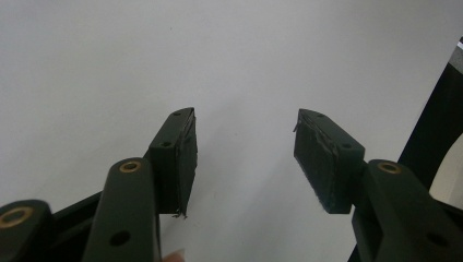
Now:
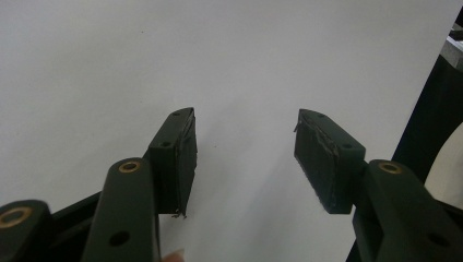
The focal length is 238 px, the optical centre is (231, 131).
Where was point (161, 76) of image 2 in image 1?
[183, 72]
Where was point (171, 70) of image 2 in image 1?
[193, 66]
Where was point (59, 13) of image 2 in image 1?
[93, 12]
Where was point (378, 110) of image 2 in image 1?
[387, 111]
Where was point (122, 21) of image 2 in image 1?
[149, 20]
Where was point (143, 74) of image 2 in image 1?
[167, 69]
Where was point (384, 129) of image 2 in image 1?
[393, 129]
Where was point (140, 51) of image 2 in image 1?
[164, 48]
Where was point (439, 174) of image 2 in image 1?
[446, 174]
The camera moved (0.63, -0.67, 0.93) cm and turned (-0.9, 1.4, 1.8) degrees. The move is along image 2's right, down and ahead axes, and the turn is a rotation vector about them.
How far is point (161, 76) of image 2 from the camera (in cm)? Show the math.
Match in image 1: (183, 72)
Lens distortion: small
With the camera's turn undone = (183, 72) rotated by (0.9, -1.4, -1.8) degrees = (175, 69)
Parallax in x = 175 - 161 = 14 px
Pixels from centre = 175 - 231 = -56 px
Depth = (focal length · move right - pixels from centre · move ahead) / parallax = (238 · 0.63 - (-56) · 0.93) / 14 = (149.94 - (-52.08)) / 14 = 202.02 / 14 = 14.4 cm
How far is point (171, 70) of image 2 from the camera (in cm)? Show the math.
Match in image 1: (193, 66)
Lens distortion: small
With the camera's turn undone = (193, 66) rotated by (0.9, -1.4, -1.8) degrees = (185, 63)
Parallax in x = 185 - 171 = 14 px
Pixels from centre = 185 - 231 = -46 px
Depth = (focal length · move right - pixels from centre · move ahead) / parallax = (238 · 0.63 - (-46) · 0.93) / 14 = (149.94 - (-42.78)) / 14 = 192.72 / 14 = 13.8 cm
